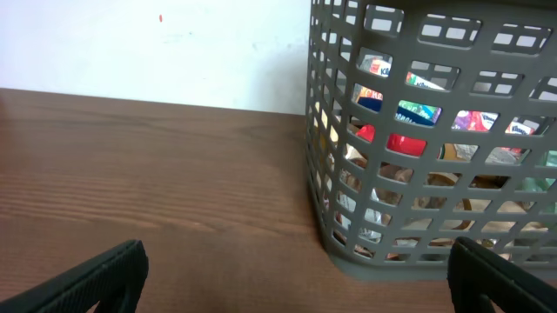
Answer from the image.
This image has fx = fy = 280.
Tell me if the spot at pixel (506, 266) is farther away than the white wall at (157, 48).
no
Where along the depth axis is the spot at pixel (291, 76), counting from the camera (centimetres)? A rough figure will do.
About 58 cm from the camera.
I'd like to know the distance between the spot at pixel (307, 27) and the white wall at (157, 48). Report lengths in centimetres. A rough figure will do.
I'd say 29 cm.
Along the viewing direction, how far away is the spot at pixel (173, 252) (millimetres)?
About 287 mm.
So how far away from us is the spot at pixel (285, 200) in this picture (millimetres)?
Around 375 mm.
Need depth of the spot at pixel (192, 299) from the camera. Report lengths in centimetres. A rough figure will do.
Close to 25 cm.
